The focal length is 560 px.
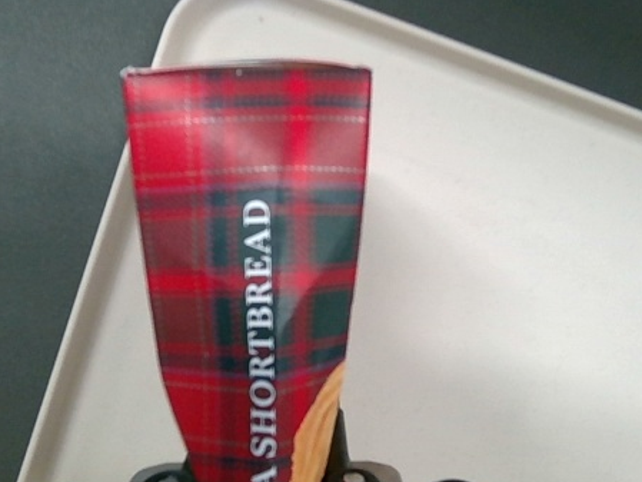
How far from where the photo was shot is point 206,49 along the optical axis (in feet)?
0.728

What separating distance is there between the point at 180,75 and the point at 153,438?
7.16 inches

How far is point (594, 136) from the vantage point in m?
0.235

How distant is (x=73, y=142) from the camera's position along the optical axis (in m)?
0.219

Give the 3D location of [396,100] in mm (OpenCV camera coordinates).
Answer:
(31, -57, 228)

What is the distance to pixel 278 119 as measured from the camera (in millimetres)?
84

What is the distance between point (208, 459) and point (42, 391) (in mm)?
160

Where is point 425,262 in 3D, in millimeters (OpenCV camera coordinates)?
(43, 9, 230)

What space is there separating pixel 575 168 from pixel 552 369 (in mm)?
86

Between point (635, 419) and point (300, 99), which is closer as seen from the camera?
point (300, 99)

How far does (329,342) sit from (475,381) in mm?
161

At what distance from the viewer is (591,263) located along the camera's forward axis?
0.775 feet

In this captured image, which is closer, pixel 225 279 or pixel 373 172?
pixel 225 279

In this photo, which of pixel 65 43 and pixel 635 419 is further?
pixel 635 419

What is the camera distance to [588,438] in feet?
0.779

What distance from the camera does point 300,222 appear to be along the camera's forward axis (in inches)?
3.35

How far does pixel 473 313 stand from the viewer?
9.15 inches
